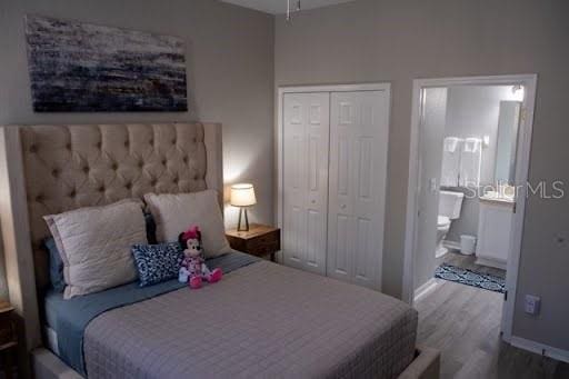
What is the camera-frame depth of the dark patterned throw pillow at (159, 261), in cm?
251.4
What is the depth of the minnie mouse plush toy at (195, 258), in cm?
259.0
